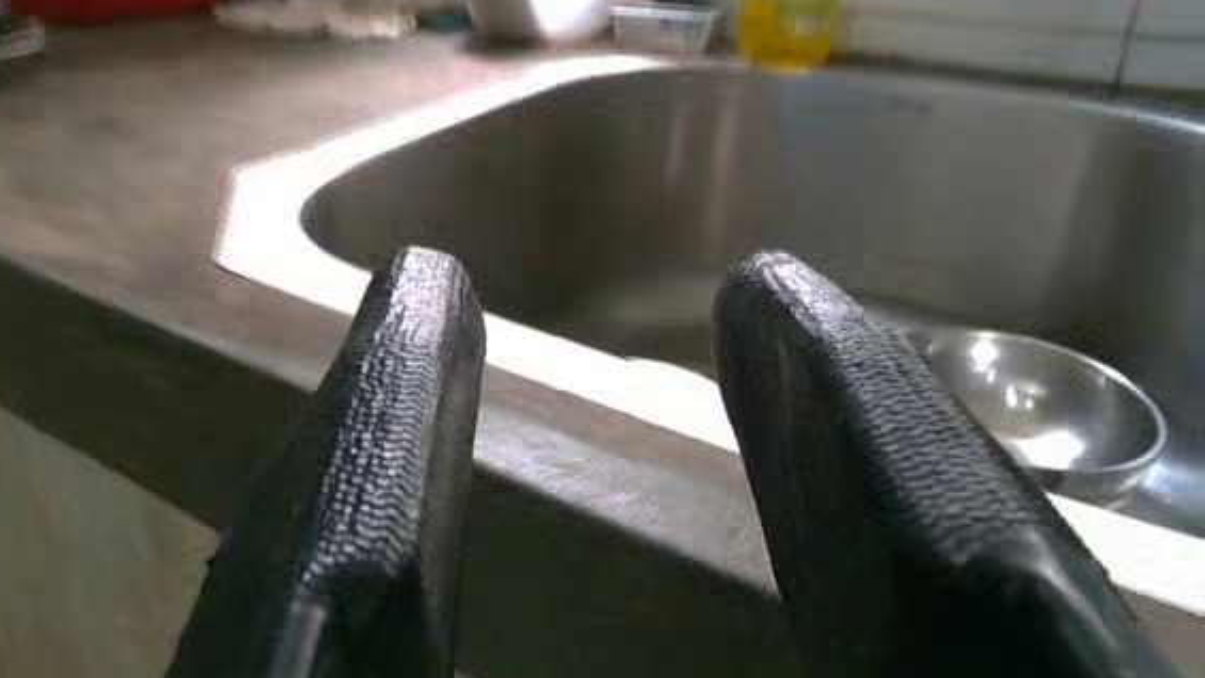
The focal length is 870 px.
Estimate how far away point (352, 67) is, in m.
0.64
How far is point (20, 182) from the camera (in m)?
0.40
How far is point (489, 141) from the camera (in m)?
0.53
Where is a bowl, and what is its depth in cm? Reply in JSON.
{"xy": [1037, 401], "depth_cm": 51.2}
